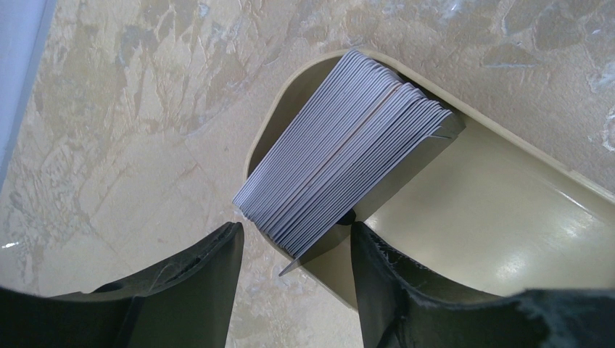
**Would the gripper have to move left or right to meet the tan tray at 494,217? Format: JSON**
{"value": "right"}

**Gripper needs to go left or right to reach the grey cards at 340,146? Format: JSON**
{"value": "right"}

